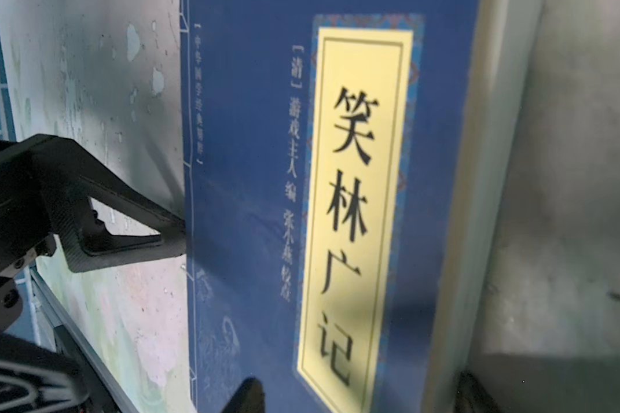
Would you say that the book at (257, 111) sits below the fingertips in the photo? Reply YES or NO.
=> NO.
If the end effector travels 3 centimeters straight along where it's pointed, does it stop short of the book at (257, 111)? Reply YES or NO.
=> YES.
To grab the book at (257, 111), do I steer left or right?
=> Left.
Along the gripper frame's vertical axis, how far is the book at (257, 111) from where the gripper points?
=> 5.2 centimeters up.
